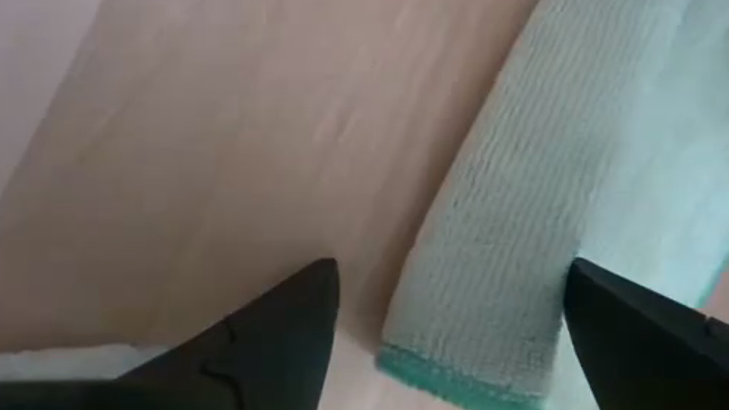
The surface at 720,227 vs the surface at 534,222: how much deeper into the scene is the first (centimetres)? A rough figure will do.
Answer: 9 centimeters
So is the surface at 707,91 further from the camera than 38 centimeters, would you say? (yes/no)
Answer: no
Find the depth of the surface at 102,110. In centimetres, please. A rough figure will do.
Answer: 8 centimeters
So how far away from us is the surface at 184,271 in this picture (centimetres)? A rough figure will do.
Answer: 9 centimeters
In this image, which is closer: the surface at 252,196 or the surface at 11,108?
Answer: the surface at 11,108
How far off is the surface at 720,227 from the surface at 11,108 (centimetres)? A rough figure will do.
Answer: 25 centimeters
